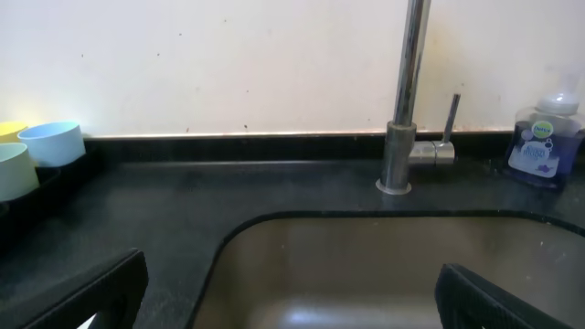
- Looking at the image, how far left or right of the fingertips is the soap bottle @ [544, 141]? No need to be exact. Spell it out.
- Thirty-two centimetres right
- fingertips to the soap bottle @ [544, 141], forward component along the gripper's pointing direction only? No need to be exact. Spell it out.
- Twenty-nine centimetres
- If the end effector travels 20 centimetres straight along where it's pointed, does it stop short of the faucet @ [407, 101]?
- Yes
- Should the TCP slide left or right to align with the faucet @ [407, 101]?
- Right
